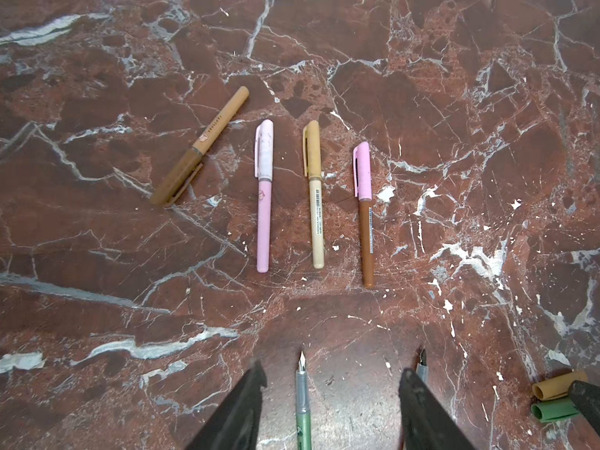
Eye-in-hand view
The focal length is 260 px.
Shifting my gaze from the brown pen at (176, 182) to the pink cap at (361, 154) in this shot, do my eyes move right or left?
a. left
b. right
b. right
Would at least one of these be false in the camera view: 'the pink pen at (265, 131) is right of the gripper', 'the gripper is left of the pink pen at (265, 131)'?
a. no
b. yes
b. yes
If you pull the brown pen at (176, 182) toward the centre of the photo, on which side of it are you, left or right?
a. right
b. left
a. right
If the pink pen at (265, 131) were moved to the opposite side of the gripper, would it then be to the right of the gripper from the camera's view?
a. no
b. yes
b. yes
